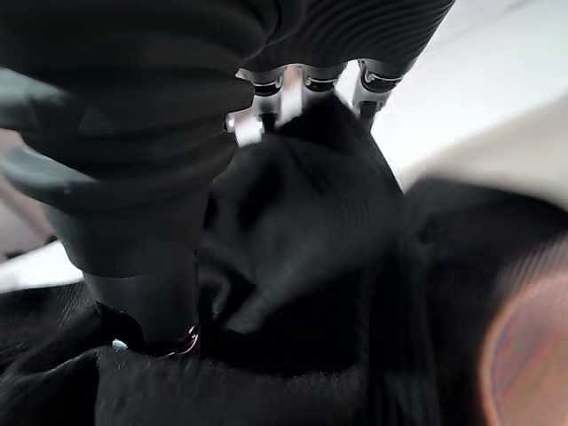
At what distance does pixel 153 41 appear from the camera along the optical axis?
0.140 ft

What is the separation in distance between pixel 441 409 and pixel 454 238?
0.085 m

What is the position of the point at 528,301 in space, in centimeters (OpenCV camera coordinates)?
(12.2, 3.5, 13.3)

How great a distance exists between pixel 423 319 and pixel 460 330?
4.2cm

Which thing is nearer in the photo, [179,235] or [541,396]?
[179,235]

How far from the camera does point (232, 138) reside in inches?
2.81

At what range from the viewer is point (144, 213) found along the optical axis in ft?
0.195

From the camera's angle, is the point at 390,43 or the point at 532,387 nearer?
the point at 390,43

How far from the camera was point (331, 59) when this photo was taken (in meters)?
0.089

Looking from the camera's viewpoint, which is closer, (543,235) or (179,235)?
(179,235)

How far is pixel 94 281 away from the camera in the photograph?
0.225 ft

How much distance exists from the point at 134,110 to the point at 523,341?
17.0 cm

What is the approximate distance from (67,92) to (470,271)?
6.83 inches

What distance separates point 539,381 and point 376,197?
0.104m

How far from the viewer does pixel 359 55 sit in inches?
3.45

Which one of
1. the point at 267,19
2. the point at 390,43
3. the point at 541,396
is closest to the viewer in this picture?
the point at 267,19

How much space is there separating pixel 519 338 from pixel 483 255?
0.042 metres

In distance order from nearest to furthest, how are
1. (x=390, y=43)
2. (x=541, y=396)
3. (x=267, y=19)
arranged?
(x=267, y=19) < (x=390, y=43) < (x=541, y=396)

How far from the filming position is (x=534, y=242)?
14.7 cm

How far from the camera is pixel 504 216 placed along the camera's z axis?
15.5 cm

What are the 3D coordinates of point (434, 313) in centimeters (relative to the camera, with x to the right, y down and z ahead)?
(7.6, 4.1, 13.2)

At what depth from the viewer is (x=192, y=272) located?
0.254 feet

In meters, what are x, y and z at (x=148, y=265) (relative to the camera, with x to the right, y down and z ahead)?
(-0.030, 0.010, 0.069)
